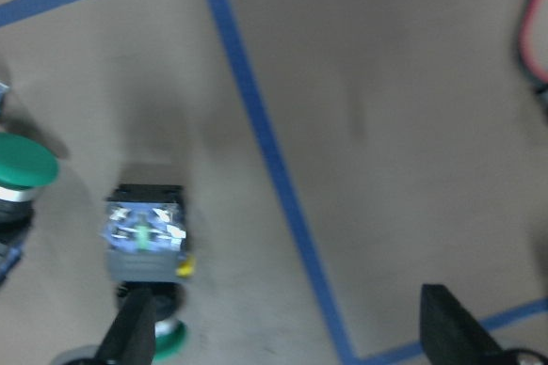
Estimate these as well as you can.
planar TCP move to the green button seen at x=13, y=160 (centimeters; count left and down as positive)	11.6, -4.5
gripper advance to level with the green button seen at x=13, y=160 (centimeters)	3.6
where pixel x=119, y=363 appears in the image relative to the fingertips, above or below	below
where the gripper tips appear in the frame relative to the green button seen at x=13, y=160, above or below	below
